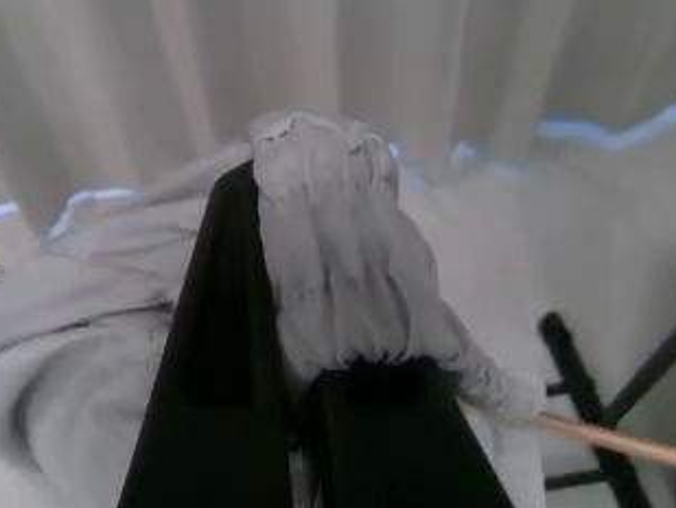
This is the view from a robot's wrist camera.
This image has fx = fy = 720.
- Range to the surface at (x=27, y=84)?
- About 120 centimetres
- does the surface at (x=626, y=327) exceed 230 centimetres in distance from the camera
- No
- Depth of the surface at (x=585, y=292) from the viewer?
- About 141 centimetres
- How far does the surface at (x=307, y=47) lie from the point of view of this shot?
- About 125 centimetres
- What is the depth value of the surface at (x=370, y=106)?
- About 140 centimetres
- How far does the camera sit from the surface at (x=661, y=274)?
- About 144 centimetres
